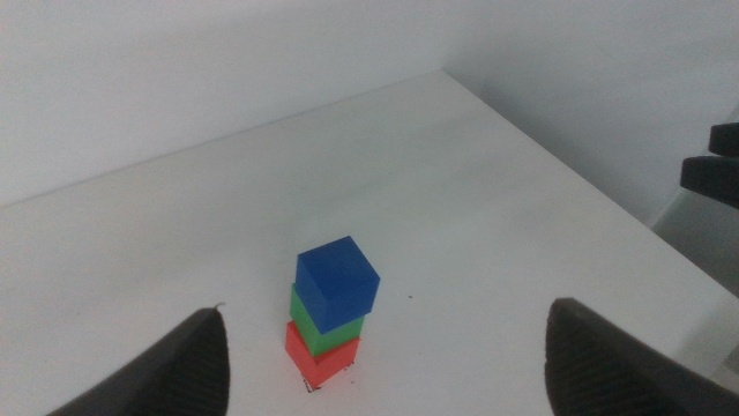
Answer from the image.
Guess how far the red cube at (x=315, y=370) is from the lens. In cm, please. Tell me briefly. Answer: The range from the camera to the red cube at (x=315, y=370) is 47.0 centimeters.
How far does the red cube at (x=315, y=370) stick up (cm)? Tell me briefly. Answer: The red cube at (x=315, y=370) stands 6.2 centimeters high.
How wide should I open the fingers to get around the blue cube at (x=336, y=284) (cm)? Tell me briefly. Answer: From the image, the width of the blue cube at (x=336, y=284) is estimated at 6.4 centimeters.
